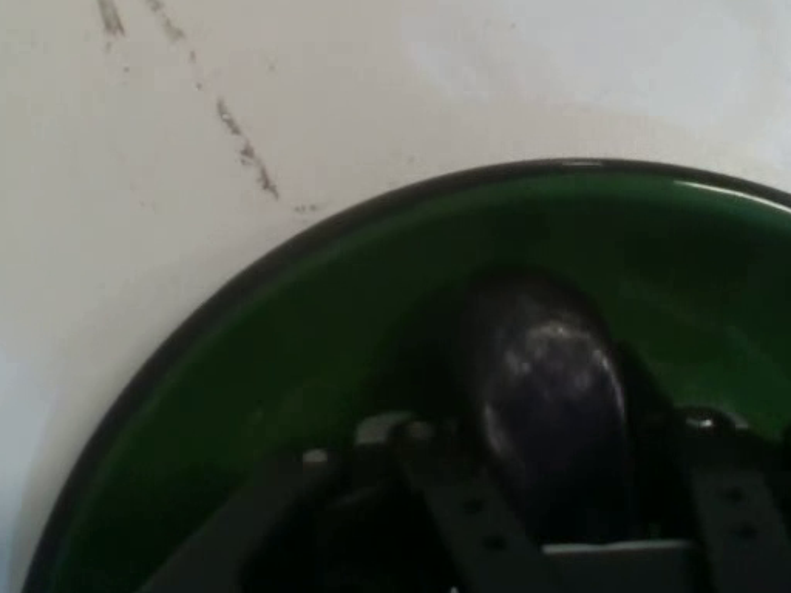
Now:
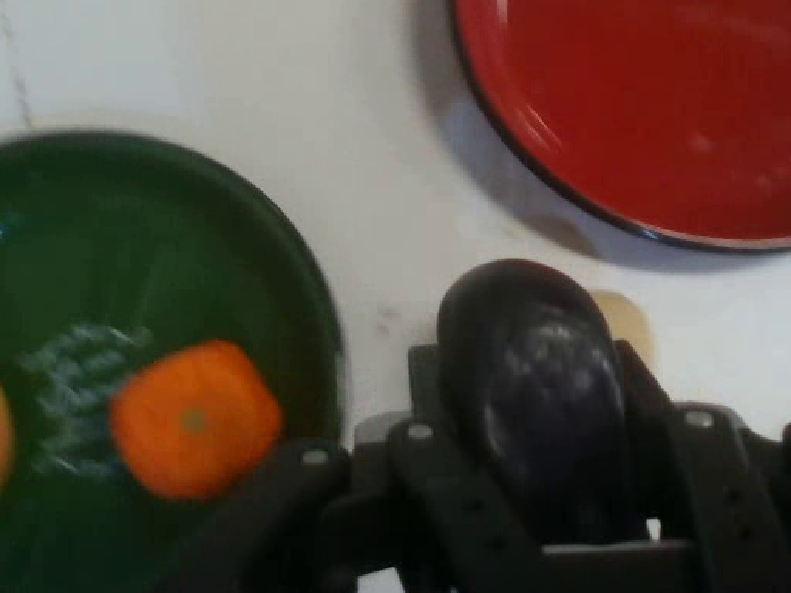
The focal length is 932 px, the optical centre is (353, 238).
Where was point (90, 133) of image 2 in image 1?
[448, 186]
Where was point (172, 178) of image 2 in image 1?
[624, 228]
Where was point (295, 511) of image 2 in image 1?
on the gripper
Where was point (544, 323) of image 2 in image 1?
moved
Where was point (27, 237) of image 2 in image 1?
[357, 409]
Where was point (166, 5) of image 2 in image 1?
out of view
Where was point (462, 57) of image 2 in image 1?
out of view
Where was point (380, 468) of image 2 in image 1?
on the gripper
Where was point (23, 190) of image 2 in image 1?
[338, 329]
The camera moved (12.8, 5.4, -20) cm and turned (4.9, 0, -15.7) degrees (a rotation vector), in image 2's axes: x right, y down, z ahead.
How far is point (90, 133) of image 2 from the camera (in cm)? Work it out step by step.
In image 1: (448, 186)
Lens distortion: small
With the camera's turn undone = (448, 186) rotated by (-4.9, 0, 15.7) degrees = (448, 292)
Parallax in x = 448 - 90 = 358 px
Pixels from centre = 448 - 353 = 95 px
Depth = (focal length × move right - pixels from centre × move ahead) / parallax = (932 × 12.8 - 95 × (-20)) / 358 = (11929.6 - (-1900)) / 358 = 13829.6 / 358 = 38.6 cm
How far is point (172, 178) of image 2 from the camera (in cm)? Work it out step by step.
In image 1: (624, 228)
Lens distortion: small
With the camera's turn undone = (624, 228) rotated by (-4.9, 0, 15.7) degrees = (607, 381)
Parallax in x = 607 - 172 = 435 px
Pixels from centre = 607 - 353 = 254 px
Depth = (focal length × move right - pixels from centre × move ahead) / parallax = (932 × 12.8 - 254 × (-20)) / 435 = (11929.6 - (-5080)) / 435 = 17009.6 / 435 = 39.1 cm
